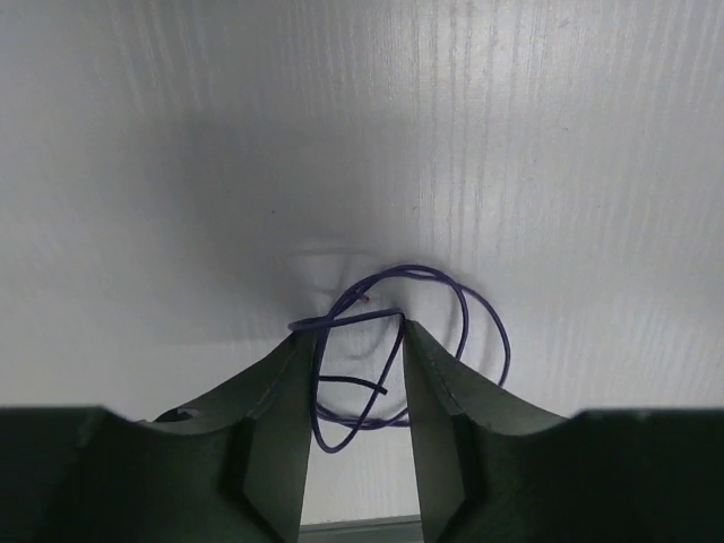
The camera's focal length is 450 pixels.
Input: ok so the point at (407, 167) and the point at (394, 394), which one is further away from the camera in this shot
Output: The point at (394, 394)
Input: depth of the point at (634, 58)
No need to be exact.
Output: Around 11 centimetres
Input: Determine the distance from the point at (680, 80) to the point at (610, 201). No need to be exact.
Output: Around 4 centimetres
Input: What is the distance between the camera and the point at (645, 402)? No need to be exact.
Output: Around 18 centimetres
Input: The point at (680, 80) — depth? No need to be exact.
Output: Around 12 centimetres
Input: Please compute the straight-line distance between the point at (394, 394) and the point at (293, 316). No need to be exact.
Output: Around 5 centimetres
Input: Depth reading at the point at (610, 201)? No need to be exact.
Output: Around 13 centimetres
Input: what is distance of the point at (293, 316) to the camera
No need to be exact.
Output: Around 15 centimetres
